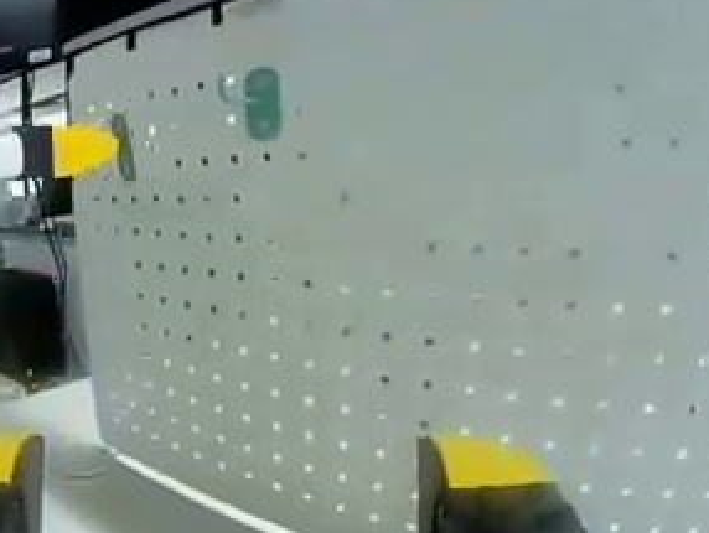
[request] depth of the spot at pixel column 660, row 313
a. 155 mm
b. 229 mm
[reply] b. 229 mm
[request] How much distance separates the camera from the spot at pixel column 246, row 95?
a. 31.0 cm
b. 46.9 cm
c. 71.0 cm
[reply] a. 31.0 cm
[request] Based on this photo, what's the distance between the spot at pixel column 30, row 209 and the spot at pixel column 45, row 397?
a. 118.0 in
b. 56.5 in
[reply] a. 118.0 in
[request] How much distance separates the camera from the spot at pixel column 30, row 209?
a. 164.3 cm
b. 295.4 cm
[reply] b. 295.4 cm
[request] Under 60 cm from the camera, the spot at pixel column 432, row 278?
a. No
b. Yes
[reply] b. Yes
